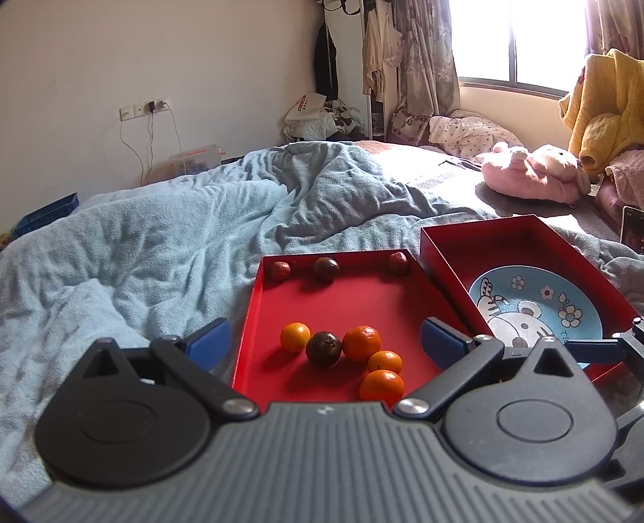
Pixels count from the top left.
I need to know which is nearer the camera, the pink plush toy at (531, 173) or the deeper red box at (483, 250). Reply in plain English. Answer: Checking the pink plush toy at (531, 173) against the deeper red box at (483, 250), the one with less depth is the deeper red box.
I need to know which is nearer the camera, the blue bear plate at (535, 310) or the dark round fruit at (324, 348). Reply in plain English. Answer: Checking the blue bear plate at (535, 310) against the dark round fruit at (324, 348), the one with less depth is the dark round fruit.
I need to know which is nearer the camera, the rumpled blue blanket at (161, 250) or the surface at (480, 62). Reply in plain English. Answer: Checking the rumpled blue blanket at (161, 250) against the surface at (480, 62), the one with less depth is the rumpled blue blanket at (161, 250).
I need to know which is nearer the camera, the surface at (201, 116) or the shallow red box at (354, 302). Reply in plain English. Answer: Checking the surface at (201, 116) against the shallow red box at (354, 302), the one with less depth is the shallow red box at (354, 302).
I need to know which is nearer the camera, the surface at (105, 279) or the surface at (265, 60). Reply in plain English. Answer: Checking the surface at (105, 279) against the surface at (265, 60), the one with less depth is the surface at (105, 279).
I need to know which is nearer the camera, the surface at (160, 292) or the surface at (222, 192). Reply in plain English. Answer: Checking the surface at (160, 292) against the surface at (222, 192), the one with less depth is the surface at (160, 292).
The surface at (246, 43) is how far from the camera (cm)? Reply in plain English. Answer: The surface at (246, 43) sits 179.2cm from the camera.
